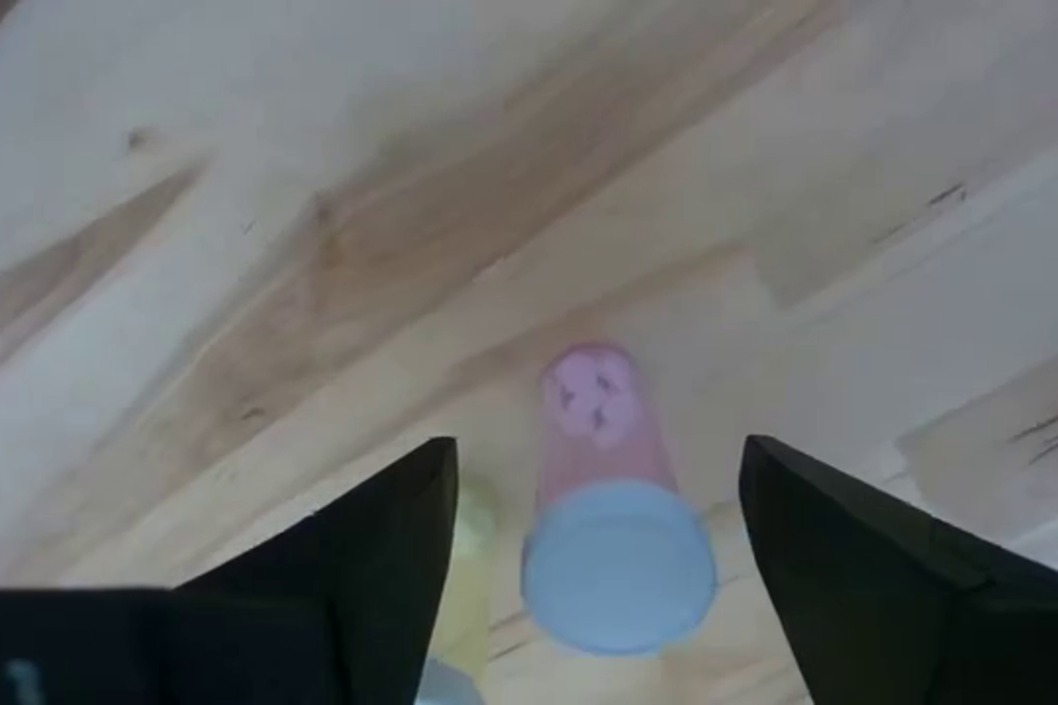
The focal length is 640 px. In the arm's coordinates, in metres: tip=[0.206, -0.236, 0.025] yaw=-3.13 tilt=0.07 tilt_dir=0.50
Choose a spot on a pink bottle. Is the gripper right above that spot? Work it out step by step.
Pink bottle: at (620, 576)
Where the gripper would land: (600, 463)
Gap right in the picture: about 0.002 m
Gap up in the picture: about 0.001 m
Picture right, in the arm's axes = (cos(yaw), sin(yaw)) = (cos(-3.13), sin(-3.13)) = (-1.000, -0.012)
Picture up, in the arm's axes = (-sin(yaw), cos(yaw)) = (0.012, -1.000)
Move = gap right * picture right + gap up * picture up = 0.002 * (-1.000, -0.012) + 0.001 * (0.012, -1.000) = (-0.002, -0.001) m
Target = tip + move = (0.206, -0.236) + (-0.002, -0.001) = (0.204, -0.237) m
Distance to move = sqrt((-0.002)^2 + (-0.001)^2) = 0.002 m
Lined up (within 0.02 m)? 0.002 < 0.02, so yes
